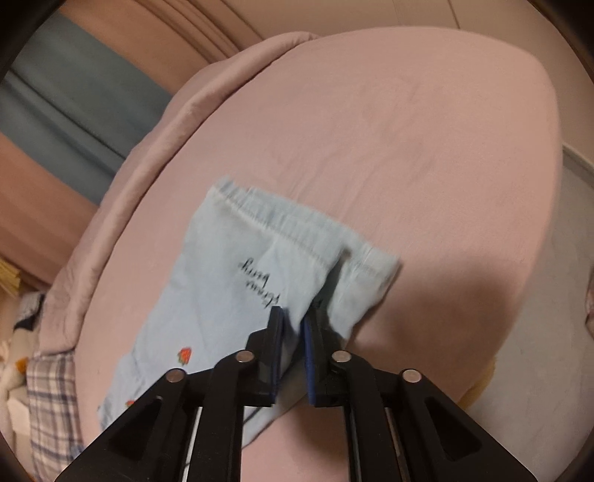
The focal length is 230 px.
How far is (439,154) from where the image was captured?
0.12 meters

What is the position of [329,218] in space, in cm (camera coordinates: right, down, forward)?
(2.0, -2.3, 13.9)

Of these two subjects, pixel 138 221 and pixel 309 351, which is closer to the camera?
pixel 309 351

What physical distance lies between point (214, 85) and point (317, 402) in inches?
27.05

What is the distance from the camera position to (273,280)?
5.31 inches

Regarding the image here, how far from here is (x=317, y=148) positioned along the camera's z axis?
0.18 meters

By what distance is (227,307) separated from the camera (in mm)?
153

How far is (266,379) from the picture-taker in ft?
0.22

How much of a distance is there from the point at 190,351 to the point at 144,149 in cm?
96.0

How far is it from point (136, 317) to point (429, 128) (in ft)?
1.28

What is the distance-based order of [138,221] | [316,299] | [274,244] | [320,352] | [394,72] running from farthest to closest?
1. [138,221]
2. [394,72]
3. [274,244]
4. [316,299]
5. [320,352]

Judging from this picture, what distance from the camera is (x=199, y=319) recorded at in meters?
0.17

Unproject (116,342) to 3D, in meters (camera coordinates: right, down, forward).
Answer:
(-0.310, 0.149, 0.282)

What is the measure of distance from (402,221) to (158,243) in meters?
0.33

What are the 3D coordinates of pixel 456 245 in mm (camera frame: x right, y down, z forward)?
(78, -5, 93)

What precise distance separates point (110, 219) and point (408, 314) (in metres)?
0.76

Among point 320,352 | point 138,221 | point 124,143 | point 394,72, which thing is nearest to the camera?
point 320,352

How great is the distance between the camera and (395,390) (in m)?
0.06

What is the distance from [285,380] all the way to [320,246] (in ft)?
0.26

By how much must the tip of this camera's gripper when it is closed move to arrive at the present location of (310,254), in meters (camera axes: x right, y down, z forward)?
(0.007, -0.037, 0.003)

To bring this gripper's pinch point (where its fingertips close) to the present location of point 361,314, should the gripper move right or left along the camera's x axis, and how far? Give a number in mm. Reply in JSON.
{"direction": "right", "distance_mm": 30}

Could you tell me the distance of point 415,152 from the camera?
0.12m

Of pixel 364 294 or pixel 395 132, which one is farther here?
pixel 395 132

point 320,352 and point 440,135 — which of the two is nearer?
point 320,352

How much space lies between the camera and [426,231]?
105 mm

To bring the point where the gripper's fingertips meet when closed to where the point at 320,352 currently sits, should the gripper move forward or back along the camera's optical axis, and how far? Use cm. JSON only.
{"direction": "back", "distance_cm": 5.1}

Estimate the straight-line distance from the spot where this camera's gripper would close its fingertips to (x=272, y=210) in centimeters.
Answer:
7.3
